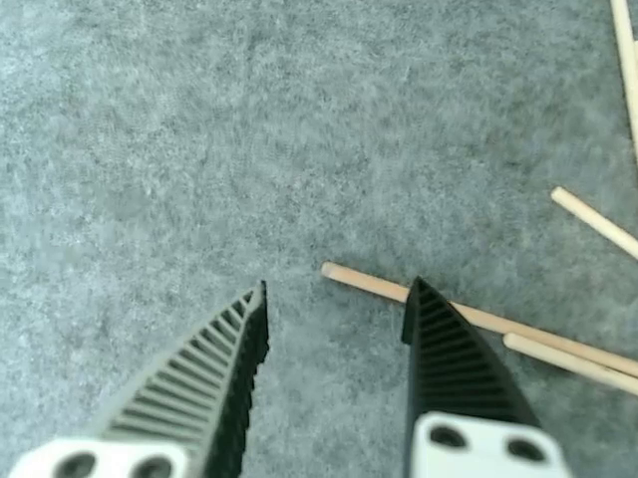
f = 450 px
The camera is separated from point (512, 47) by 19 cm.
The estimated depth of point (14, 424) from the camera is 18 cm.
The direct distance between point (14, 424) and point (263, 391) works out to 10 cm.
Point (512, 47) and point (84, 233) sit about 19 cm from each other.
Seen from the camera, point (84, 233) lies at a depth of 18 cm.
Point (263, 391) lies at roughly 17 cm from the camera.
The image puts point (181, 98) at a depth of 19 cm.
